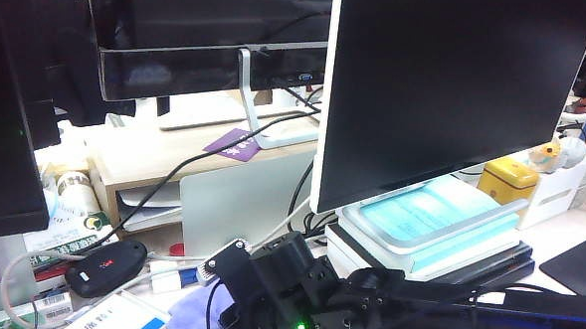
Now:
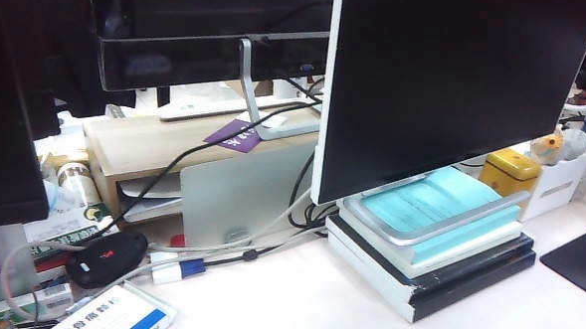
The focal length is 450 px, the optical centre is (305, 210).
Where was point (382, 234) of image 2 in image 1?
[381, 242]
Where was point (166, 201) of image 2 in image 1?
[166, 210]
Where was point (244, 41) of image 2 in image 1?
[243, 51]
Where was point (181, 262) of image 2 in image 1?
[181, 271]
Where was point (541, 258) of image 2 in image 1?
[540, 267]
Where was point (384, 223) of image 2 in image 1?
[383, 231]
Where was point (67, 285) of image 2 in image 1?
[66, 295]
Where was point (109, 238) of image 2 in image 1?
[109, 247]
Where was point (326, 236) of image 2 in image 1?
[326, 244]
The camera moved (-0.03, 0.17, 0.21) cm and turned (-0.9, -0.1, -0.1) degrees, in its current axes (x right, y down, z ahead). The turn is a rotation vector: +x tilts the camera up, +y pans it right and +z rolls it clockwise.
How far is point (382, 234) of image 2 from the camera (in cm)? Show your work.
Match in image 1: (381, 242)
Lens distortion: small
With the camera's turn undone = (381, 242) rotated by (0.9, 0.1, 0.1) degrees = (382, 235)
Shift in y = 235 - 234 = 1 px, too small to triangulate
Depth ≈ 66.2 cm
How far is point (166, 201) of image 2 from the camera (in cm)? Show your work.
Match in image 1: (166, 210)
Lens distortion: small
With the camera's turn undone = (166, 210) rotated by (0.9, 0.1, 0.1) degrees = (167, 203)
Shift in y = 203 - 201 = 2 px, too small to triangulate
Depth ≈ 71.3 cm
